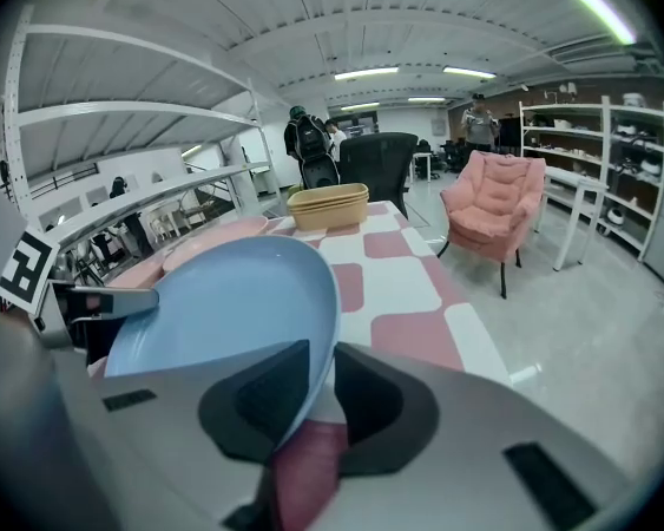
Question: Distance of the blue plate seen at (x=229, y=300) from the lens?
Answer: 0.170 meters

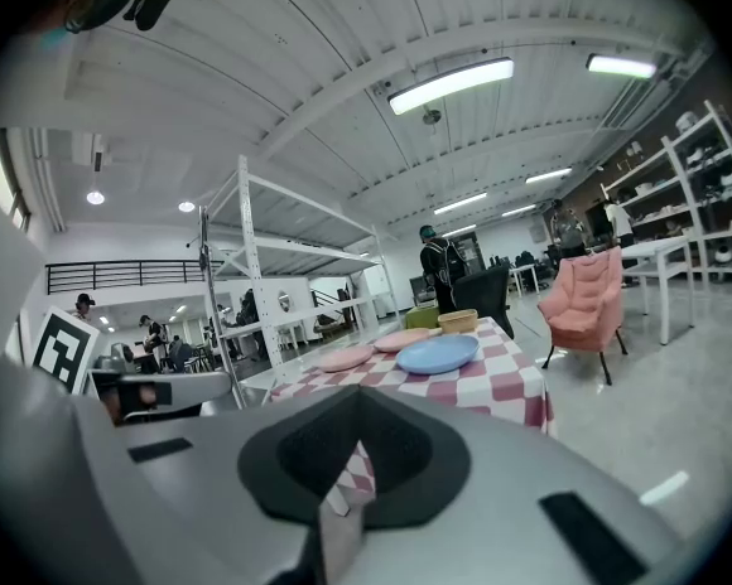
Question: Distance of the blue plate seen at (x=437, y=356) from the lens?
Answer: 0.564 meters

